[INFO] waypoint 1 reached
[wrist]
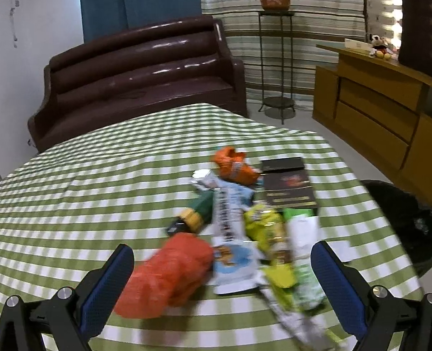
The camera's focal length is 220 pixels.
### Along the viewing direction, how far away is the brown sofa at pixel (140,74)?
About 181.1 cm

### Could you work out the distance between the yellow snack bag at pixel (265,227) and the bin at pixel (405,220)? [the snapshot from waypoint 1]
About 39.7 cm

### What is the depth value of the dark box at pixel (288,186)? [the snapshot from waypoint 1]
About 23.0 cm

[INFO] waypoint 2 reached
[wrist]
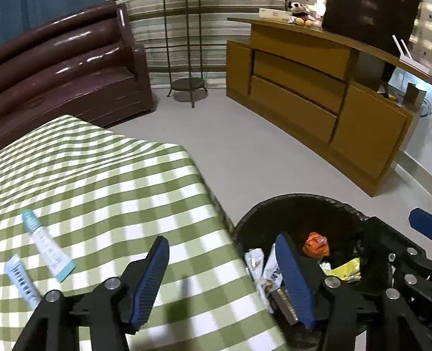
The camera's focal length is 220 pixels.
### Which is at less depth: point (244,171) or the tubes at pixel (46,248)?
The tubes at pixel (46,248)

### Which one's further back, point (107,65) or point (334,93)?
Point (107,65)

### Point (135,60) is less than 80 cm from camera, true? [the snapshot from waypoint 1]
No

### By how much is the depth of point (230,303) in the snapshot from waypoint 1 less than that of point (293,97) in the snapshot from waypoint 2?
99.2 cm

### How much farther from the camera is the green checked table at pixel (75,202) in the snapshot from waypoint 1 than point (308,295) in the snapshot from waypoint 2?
21.7 cm

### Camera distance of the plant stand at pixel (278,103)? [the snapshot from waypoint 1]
About 177.7 cm

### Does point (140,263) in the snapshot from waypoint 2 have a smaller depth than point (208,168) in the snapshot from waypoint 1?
Yes

